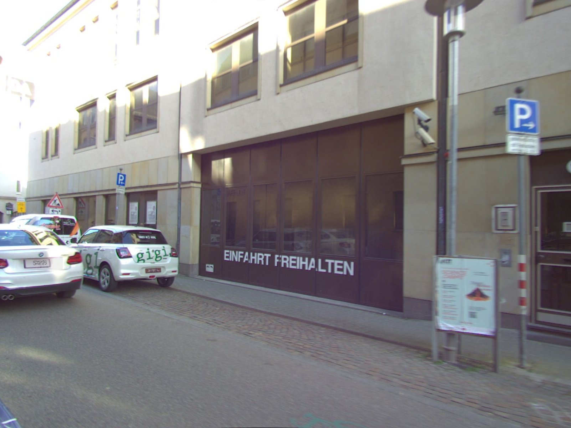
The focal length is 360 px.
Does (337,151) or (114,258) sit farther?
(337,151)

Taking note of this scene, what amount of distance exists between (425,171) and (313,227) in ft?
10.2

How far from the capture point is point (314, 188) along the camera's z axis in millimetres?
9020

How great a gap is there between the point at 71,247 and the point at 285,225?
17.2ft

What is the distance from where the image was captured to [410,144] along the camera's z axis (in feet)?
23.4

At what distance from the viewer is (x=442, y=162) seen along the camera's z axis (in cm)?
690

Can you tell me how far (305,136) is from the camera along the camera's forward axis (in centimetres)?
934

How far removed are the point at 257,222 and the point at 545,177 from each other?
674 cm

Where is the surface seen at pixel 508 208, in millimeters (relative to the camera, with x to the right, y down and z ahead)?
(3632, -93, 6066)

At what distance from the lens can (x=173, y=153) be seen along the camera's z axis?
1247cm

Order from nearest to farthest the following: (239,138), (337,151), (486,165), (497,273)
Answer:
(497,273) < (486,165) < (337,151) < (239,138)

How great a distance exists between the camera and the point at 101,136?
15611 millimetres

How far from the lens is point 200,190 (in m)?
12.0

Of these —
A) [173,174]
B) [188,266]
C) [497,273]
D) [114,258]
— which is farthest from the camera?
[173,174]

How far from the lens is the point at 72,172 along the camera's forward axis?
17.3 meters

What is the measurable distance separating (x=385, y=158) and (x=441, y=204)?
162 cm

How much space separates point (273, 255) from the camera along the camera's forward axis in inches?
387

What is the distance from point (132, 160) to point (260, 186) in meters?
6.83

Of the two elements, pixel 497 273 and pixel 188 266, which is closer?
pixel 497 273

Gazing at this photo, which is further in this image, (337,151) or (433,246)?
(337,151)

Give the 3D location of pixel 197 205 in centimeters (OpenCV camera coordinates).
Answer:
(-298, -27, 1196)

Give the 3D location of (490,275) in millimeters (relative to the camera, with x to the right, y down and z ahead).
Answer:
(2297, 671, 4173)

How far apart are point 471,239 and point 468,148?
5.06 ft
